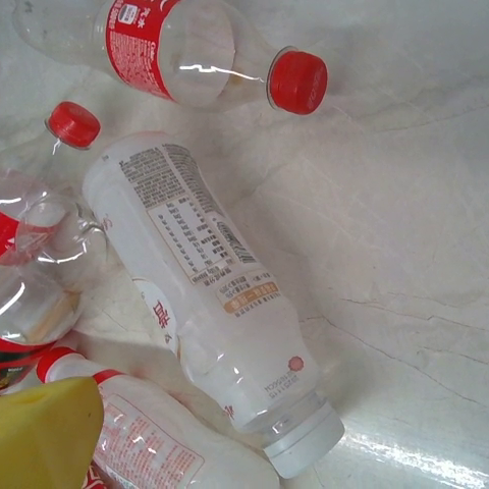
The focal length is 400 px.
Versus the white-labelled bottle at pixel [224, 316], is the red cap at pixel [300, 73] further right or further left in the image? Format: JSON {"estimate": "right"}
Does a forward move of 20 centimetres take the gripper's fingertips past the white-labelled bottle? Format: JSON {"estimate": true}
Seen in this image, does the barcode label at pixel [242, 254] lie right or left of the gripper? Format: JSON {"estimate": "left"}
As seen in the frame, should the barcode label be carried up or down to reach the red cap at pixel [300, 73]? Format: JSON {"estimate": "up"}
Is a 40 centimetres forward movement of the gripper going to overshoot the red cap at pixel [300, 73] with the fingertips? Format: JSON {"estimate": true}
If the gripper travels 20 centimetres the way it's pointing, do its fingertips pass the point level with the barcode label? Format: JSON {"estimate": true}
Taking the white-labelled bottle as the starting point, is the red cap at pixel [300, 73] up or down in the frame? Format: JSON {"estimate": "up"}
